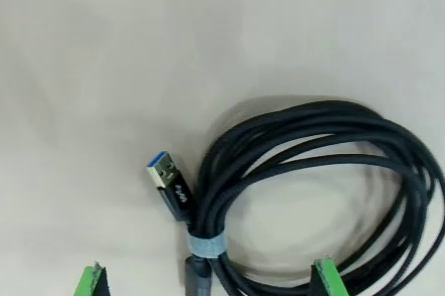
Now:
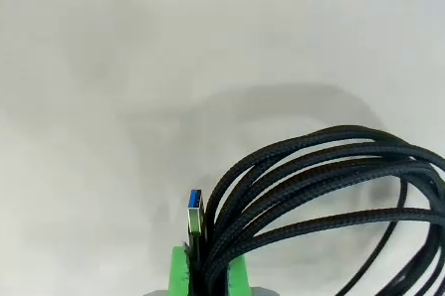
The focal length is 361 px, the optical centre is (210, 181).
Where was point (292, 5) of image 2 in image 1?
[303, 9]
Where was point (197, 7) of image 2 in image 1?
[207, 9]
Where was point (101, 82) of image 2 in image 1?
[101, 89]
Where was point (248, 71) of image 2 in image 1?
[258, 76]
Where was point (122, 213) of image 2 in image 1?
[123, 227]
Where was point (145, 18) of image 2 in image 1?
[151, 20]
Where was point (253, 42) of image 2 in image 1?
[264, 47]
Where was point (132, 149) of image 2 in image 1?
[135, 160]
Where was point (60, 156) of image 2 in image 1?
[55, 169]
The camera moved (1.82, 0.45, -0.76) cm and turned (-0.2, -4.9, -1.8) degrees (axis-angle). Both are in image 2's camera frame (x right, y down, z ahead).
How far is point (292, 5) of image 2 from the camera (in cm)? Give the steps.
Same point in image 1: (303, 9)
Lens distortion: too large to triangulate
Depth ≈ 14.2 cm
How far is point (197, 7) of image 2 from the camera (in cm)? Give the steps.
Same point in image 1: (207, 9)
Lens distortion: too large to triangulate
Depth ≈ 14.3 cm
